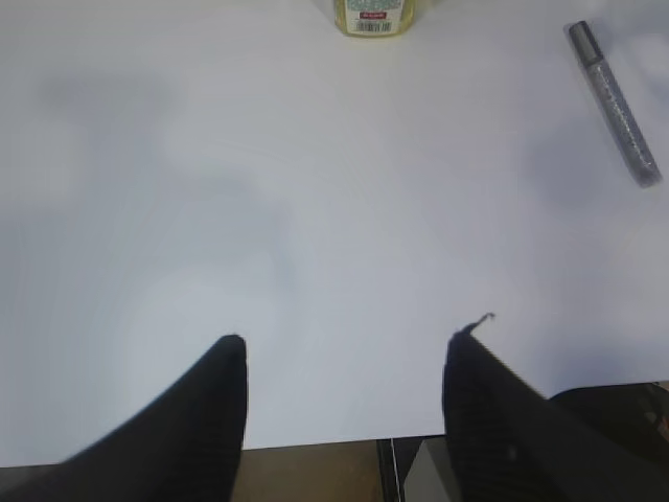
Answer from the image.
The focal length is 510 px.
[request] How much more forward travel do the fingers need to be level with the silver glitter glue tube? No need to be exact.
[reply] about 0.28m
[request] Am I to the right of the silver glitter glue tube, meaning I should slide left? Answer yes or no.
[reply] no
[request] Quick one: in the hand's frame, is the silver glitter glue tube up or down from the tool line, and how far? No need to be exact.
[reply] 0.03m up
